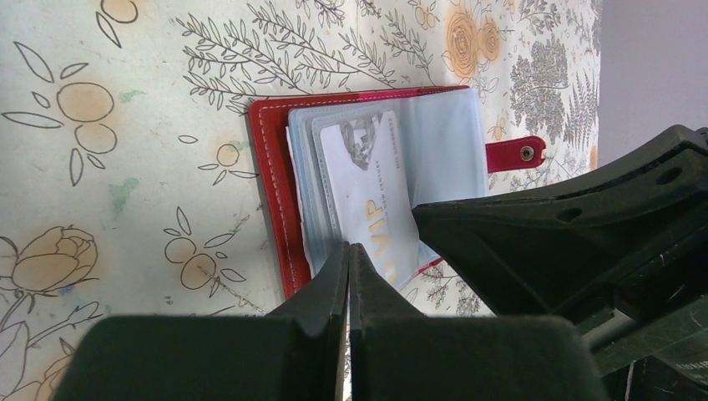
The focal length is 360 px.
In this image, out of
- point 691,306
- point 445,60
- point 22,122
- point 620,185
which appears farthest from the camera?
point 445,60

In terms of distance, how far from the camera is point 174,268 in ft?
0.389

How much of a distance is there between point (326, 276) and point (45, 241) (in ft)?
0.249

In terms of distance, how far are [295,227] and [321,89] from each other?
0.060 m

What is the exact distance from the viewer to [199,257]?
0.124 m

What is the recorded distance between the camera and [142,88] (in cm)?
10.8

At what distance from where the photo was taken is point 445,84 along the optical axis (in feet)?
0.733

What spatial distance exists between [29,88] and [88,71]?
0.045 feet

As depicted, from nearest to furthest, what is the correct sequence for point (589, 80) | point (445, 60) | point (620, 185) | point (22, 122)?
point (22, 122) → point (620, 185) → point (445, 60) → point (589, 80)

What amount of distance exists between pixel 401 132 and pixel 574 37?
13.49 inches

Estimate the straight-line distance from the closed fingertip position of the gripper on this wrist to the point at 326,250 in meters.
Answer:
0.010

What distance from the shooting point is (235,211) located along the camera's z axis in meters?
0.132

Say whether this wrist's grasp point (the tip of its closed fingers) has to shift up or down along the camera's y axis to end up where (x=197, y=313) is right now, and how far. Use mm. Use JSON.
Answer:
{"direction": "down", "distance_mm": 19}

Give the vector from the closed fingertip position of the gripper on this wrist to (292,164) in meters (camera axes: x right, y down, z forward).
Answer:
(-0.023, -0.035, -0.007)

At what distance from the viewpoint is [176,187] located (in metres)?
0.117

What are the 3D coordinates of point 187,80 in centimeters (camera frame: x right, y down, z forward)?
(-5.5, -4.1, 11.7)

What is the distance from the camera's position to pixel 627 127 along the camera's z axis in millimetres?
514

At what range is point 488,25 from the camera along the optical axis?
0.255 meters

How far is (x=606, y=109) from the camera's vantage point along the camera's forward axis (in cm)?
52.5

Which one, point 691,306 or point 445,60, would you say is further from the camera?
point 445,60

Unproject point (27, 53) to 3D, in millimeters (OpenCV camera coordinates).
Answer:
(-83, -38, 90)

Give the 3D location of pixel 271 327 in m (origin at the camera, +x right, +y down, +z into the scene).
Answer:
(-0.008, 0.011, 0.033)

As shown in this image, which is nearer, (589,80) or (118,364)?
(118,364)

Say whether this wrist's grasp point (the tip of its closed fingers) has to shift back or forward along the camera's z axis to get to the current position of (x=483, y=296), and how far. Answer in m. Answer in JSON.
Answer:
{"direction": "forward", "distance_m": 0.032}

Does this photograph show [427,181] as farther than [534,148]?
No

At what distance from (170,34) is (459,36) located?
181 mm
